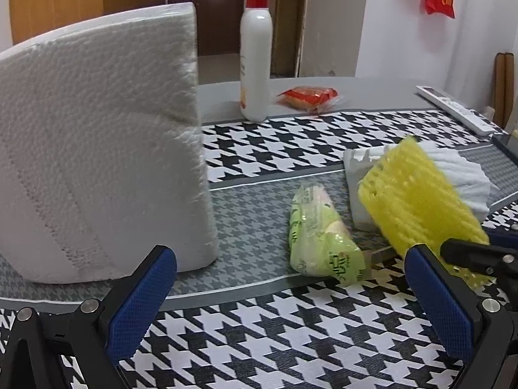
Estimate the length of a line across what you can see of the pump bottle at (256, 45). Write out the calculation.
Actual size ≈ 3.9 cm
Edges: (239, 45), (272, 45)
Size in the image = 272 - 239 = 33 px
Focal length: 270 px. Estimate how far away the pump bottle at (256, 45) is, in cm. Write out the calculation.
Distance = focal length * actual size / size in the image = 270 * 3.9 / 33 = 31.9 cm
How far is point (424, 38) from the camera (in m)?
1.35
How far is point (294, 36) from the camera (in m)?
2.60
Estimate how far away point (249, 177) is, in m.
0.27
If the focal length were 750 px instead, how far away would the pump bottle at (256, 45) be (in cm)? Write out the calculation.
Distance = focal length * actual size / size in the image = 750 * 3.9 / 33 = 88.6 cm
